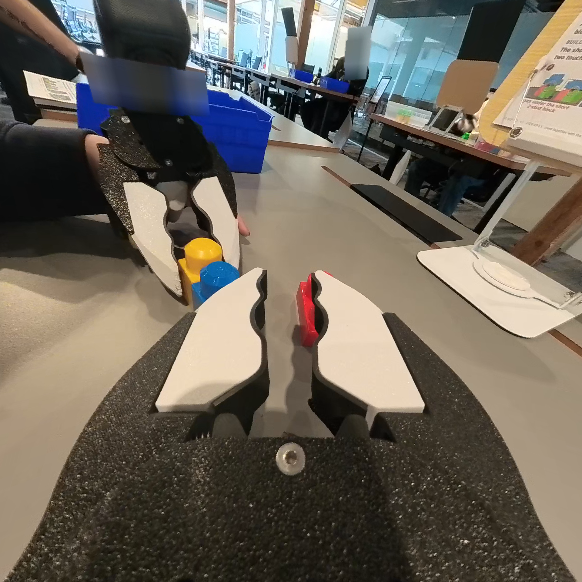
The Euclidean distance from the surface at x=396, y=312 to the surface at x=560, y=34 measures 388 mm.
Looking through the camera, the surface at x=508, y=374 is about 228 mm away.
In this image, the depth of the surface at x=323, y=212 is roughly 424 mm.
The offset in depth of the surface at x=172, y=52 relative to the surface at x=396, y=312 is -122 mm.
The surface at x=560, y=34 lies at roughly 290 mm from the camera.
